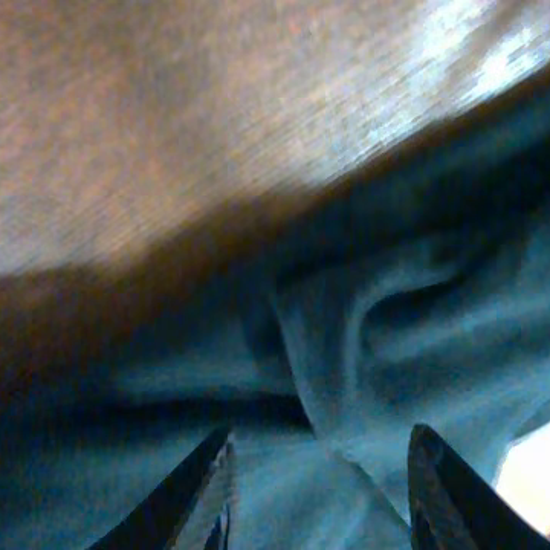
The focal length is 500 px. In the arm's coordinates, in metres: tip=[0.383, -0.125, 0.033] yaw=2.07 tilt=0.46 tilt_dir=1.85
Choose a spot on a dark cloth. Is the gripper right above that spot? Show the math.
Dark cloth: at (475, 291)
Going straight down, the gripper lands at: (249, 325)
Error right in the picture ≈ 0.070 m
Error up in the picture ≈ -0.005 m (as if seen from straight overhead; perspective puts the point's pixel above the landing spot)
Picture right, in the arm's axes = (cos(yaw), sin(yaw)) = (cos(2.07), sin(2.07)) = (-0.479, 0.878)
Picture up, in the arm's axes = (-sin(yaw), cos(yaw)) = (-0.878, -0.479)
Move = error right · picture right + error up · picture up = 0.070 · (-0.479, 0.878) + (-0.005) · (-0.878, -0.479) = (-0.029, 0.064) m
New position = tip + move = (0.383, -0.125) + (-0.029, 0.064) = (0.354, -0.061) m
Length of the move = √((-0.029)² + 0.064²) = 0.070 m
Lined up (within 0.02 m)? 0.070 ≥ 0.02, so no
